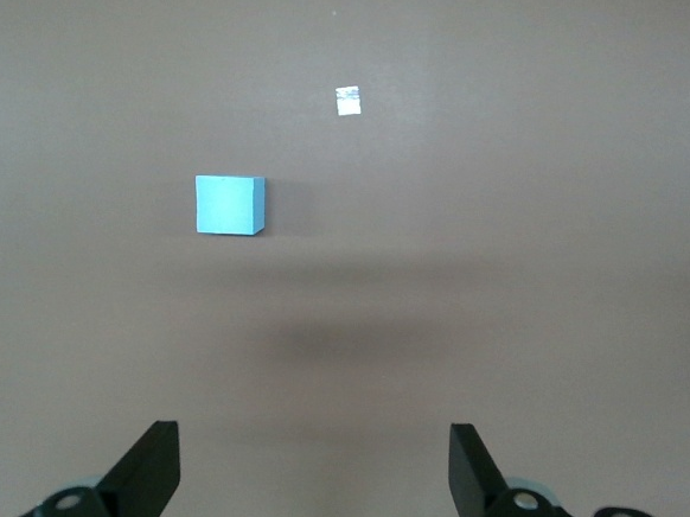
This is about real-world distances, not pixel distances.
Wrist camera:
(1) Length of the straight line joining the spot at (66, 358) and the spot at (18, 49)?
Solution: Around 0.37 m, point to point.
(2) Estimate depth: the spot at (18, 49).
Solution: It's about 0.51 m away.
(3) How far back from the lens is the table near (531, 302)?
Solution: Estimated at 0.56 m.
(4) Measure how far the small pale scrap near (347, 101) and the table near (531, 302) are from each other.
Solution: My estimate is 0.32 m.
(5) closer one? the spot at (378, 460) / the small pale scrap near (347, 101)
Solution: That would be the small pale scrap near (347, 101).
